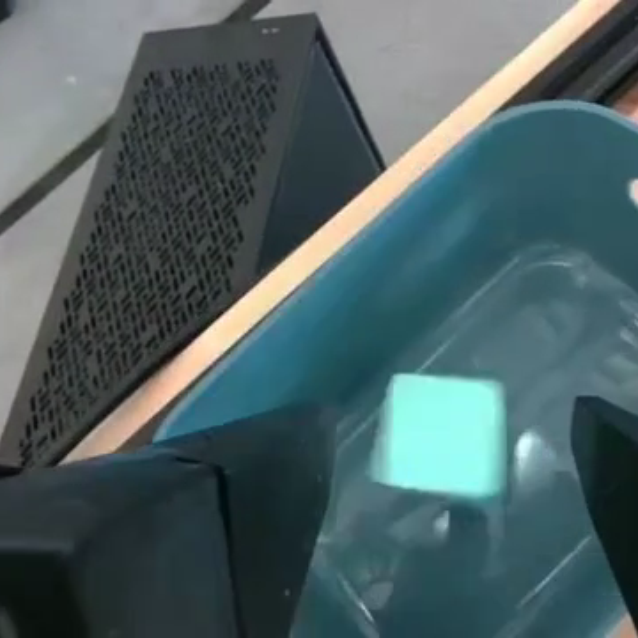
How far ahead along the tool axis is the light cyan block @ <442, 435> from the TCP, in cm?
It's 3.4 cm.

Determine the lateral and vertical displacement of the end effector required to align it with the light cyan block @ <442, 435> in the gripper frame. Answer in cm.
It's 0.1 cm to the right and 2.3 cm down.

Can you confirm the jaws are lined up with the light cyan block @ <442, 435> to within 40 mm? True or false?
true

